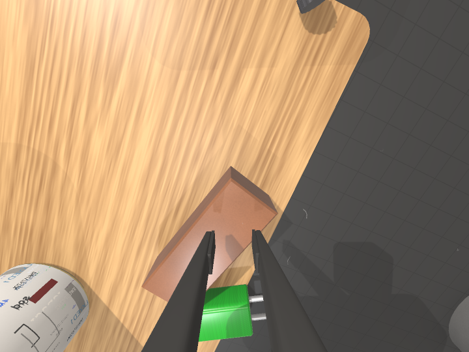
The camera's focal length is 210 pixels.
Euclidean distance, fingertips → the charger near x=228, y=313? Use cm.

8.4 centimeters

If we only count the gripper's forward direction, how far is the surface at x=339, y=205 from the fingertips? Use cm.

5.0 centimeters

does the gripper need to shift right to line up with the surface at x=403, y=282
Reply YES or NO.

YES

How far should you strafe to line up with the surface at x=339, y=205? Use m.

Right: 0.082 meters

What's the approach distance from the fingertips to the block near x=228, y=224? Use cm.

1.5 centimeters

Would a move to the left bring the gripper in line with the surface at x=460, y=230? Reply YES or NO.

NO

